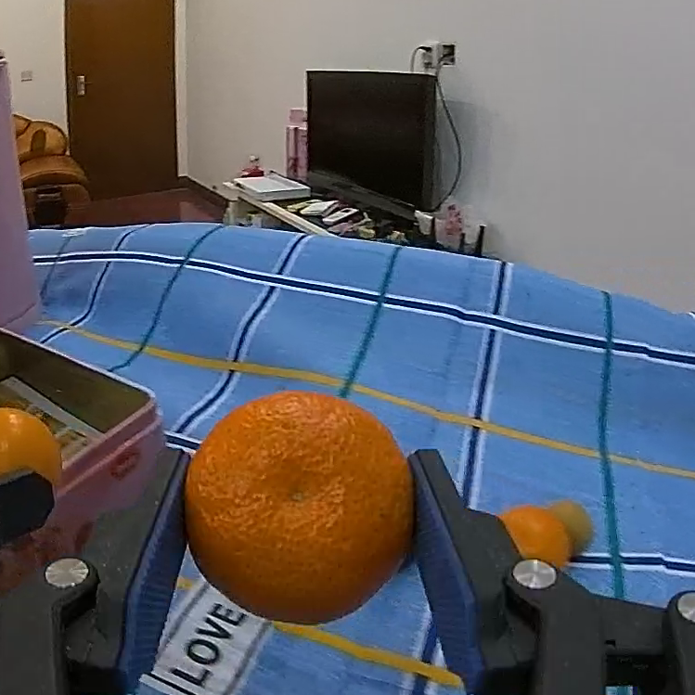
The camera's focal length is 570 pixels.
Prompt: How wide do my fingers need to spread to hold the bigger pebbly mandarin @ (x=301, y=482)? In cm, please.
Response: Approximately 4.3 cm

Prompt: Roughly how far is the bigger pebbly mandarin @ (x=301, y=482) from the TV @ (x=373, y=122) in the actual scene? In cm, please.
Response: Approximately 195.7 cm

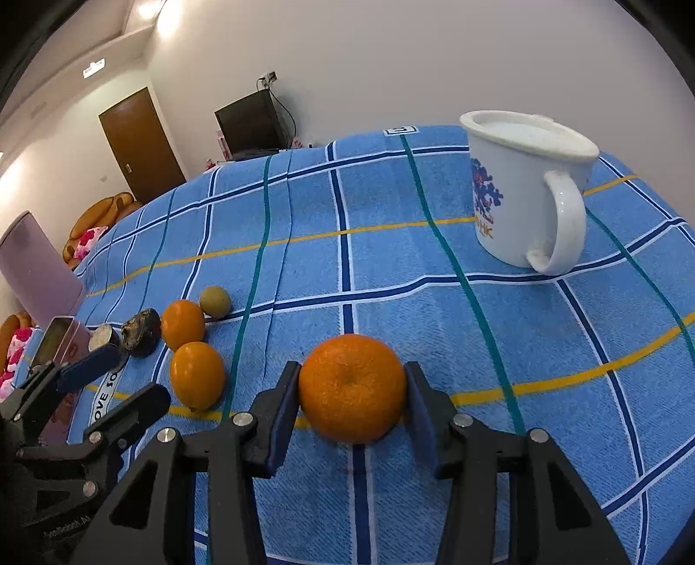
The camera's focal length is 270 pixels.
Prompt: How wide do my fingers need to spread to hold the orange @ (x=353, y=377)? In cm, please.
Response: Approximately 4.3 cm

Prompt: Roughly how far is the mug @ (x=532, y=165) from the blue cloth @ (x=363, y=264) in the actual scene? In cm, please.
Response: Approximately 13.3 cm

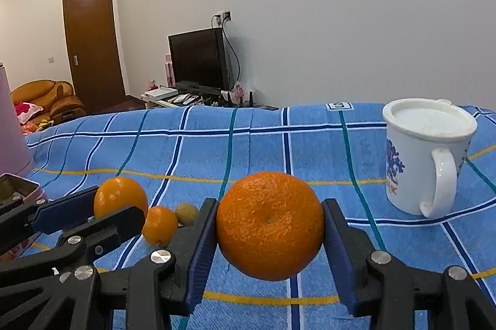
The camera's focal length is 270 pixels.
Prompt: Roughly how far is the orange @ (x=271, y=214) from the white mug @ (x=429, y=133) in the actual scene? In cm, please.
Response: Approximately 16.5 cm

